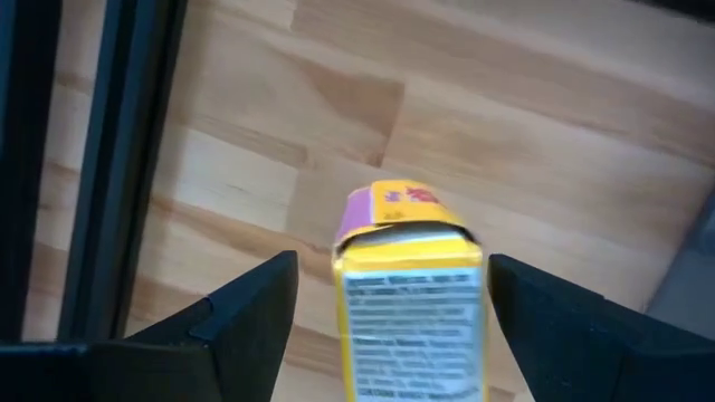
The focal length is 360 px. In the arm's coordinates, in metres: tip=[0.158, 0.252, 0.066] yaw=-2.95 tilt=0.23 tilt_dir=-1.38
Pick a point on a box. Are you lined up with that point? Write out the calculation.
Box: pixel (410, 302)
Spot straight below the gripper: (394, 267)
Gap right in the picture: about 0.003 m
Gap up in the picture: about -0.003 m
Picture right, in the arm's axes = (cos(yaw), sin(yaw)) = (cos(-2.95), sin(-2.95)) = (-0.982, -0.190)
Picture up, in the arm's axes = (-sin(yaw), cos(yaw)) = (0.190, -0.982)
Move = gap right * picture right + gap up * picture up = 0.003 * (-0.982, -0.190) + (-0.003) * (0.190, -0.982) = (-0.004, 0.002) m
Goal = tip + move = (0.158, 0.252) + (-0.004, 0.002) = (0.154, 0.254) m
Length of the move = sqrt((-0.004)^2 + 0.002^2) = 0.004 m
Lined up (within 0.02 m)? 0.004 < 0.02, so yes
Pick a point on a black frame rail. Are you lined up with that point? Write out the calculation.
Black frame rail: pixel (99, 169)
Spot straight below the gripper: (394, 267)
Gap right in the picture: about -0.115 m
Gap up in the picture: about 0.030 m
Picture right, in the arm's axes = (cos(yaw), sin(yaw)) = (cos(-2.95), sin(-2.95)) = (-0.982, -0.190)
Picture up, in the arm's axes = (-sin(yaw), cos(yaw)) = (0.190, -0.982)
Move = gap right * picture right + gap up * picture up = -0.115 * (-0.982, -0.190) + 0.030 * (0.190, -0.982) = (0.119, -0.008) m
Goal = tip + move = (0.158, 0.252) + (0.119, -0.008) = (0.277, 0.244) m
Length of the move = sqrt(0.119^2 + (-0.008)^2) = 0.119 m
Lined up (within 0.02 m)? 0.119 >= 0.02, so no
